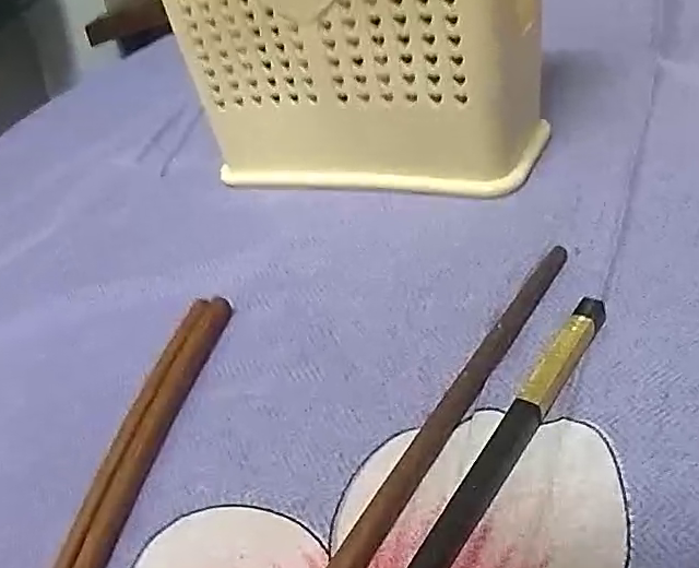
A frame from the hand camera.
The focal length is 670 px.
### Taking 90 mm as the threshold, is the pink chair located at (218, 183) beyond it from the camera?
I can't tell, because I don't see any pink chair.

### Measure the straight-line distance from the cream utensil holder located at (351, 18) to point (583, 158). Reply in plain English.
The Euclidean distance from the cream utensil holder located at (351, 18) to point (583, 158) measures 101 mm.

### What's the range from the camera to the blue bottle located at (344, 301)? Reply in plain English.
I can't find the blue bottle in this picture.

### What's the depth of point (499, 342) in this frame? Reply in plain English.
Along the camera's viewing axis, point (499, 342) is 174 mm out.

### is there a dark brown chopstick here
yes

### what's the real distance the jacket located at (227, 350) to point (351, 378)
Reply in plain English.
I can't spot any jacket.

